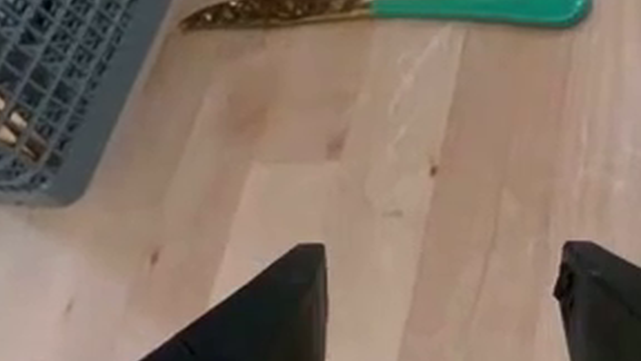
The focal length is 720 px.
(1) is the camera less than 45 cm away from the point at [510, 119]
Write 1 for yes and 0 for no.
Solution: 1
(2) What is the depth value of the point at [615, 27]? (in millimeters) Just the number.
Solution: 268
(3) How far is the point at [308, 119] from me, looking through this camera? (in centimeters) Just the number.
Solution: 33.0
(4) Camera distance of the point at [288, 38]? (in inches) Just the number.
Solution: 14.3
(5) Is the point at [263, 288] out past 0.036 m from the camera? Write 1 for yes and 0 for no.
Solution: 1
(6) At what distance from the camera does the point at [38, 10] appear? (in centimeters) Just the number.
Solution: 36.2
